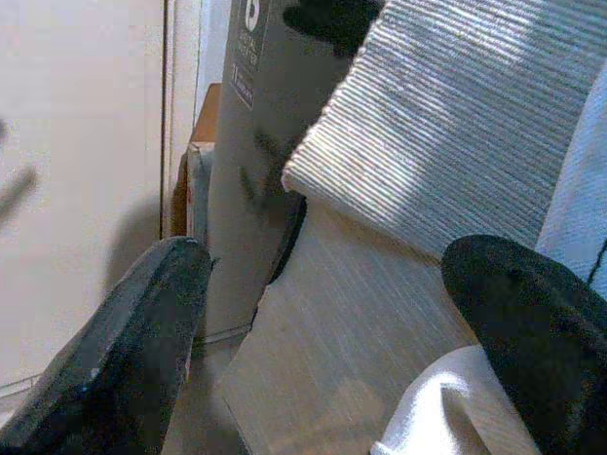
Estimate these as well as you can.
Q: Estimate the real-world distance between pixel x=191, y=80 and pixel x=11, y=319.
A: Measured in 3D, the distance from pixel x=191, y=80 to pixel x=11, y=319 is 52.6 cm.
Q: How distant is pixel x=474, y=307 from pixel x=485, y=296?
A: A straight line from pixel x=485, y=296 to pixel x=474, y=307 would be 0.6 cm long.
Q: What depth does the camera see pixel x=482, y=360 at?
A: The photo places pixel x=482, y=360 at a depth of 8.9 cm.
